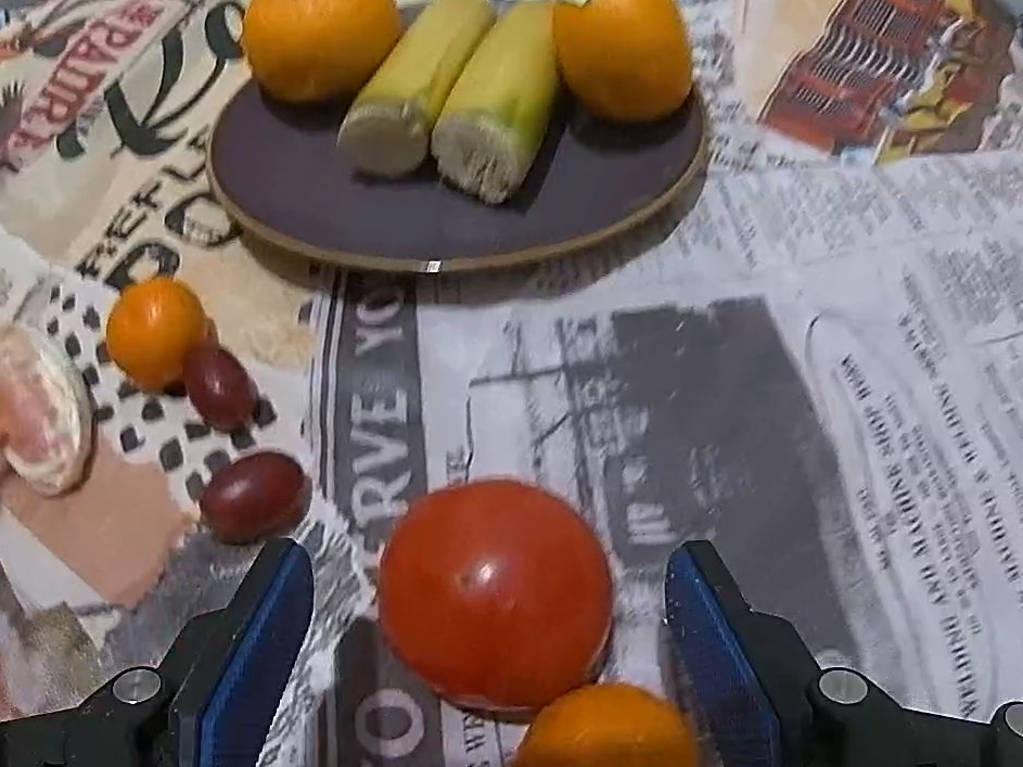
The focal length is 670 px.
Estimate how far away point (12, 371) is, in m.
0.182
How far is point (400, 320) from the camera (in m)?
0.200
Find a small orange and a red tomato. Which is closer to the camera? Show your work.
Small orange: at (320, 26), depth ≈ 22.5 cm
Red tomato: at (495, 584), depth ≈ 12.3 cm
Compare the depths: 12.3 < 22.5
Closer: red tomato
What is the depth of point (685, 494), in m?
0.168
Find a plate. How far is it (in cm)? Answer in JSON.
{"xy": [290, 188], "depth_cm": 23.4}
